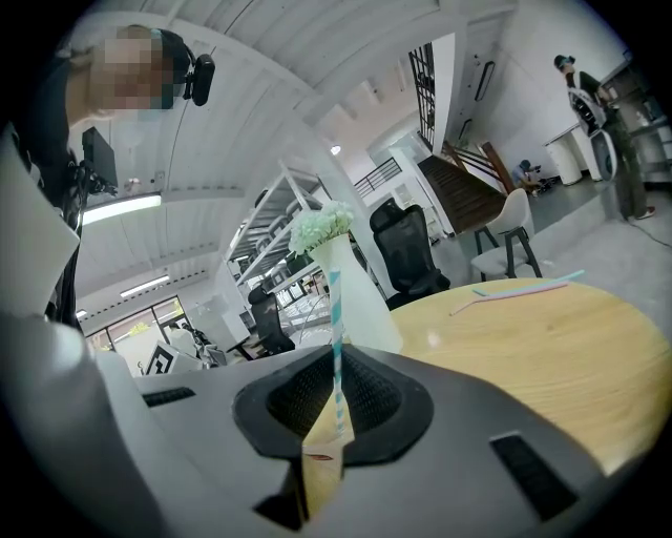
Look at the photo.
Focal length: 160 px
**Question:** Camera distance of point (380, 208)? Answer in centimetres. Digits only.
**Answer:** 115.6

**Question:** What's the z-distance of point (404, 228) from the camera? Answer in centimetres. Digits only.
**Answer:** 106.9

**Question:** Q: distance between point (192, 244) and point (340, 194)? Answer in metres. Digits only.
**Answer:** 3.511

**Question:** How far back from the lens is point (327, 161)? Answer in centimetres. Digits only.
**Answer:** 153.0

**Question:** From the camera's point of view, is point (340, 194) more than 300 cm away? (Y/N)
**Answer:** N

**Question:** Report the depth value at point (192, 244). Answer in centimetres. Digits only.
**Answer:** 278.9

